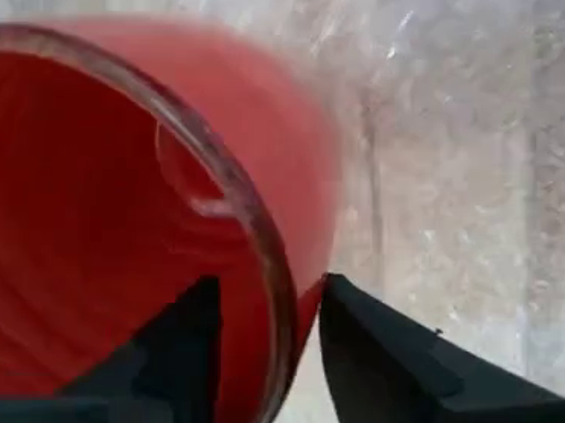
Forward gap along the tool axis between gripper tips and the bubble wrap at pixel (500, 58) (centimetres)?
5 centimetres

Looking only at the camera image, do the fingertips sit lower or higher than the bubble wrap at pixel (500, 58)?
Lower

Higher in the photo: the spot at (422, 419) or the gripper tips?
The gripper tips

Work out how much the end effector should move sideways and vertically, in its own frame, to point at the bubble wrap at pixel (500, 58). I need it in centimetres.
Right by 7 centimetres, up by 5 centimetres

